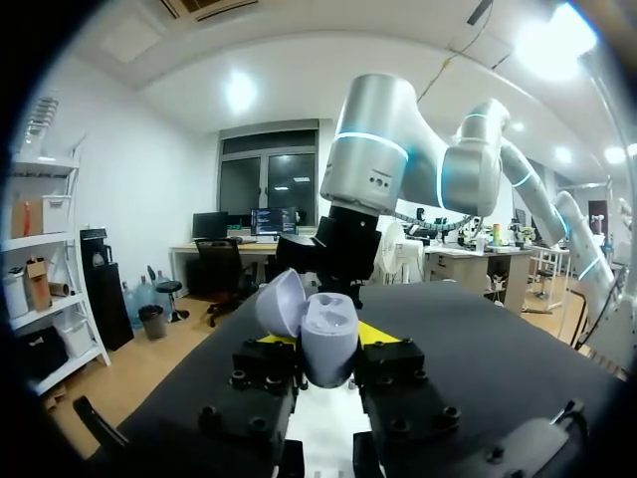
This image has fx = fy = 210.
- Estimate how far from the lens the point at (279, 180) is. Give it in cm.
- about 295.9 cm
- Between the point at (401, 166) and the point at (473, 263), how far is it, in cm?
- about 150.7 cm
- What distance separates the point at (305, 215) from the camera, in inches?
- about 117.4 in
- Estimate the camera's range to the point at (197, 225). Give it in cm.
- about 239.9 cm
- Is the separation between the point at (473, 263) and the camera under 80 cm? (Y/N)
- N
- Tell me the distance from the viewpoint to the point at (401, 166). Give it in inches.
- about 8.8 in
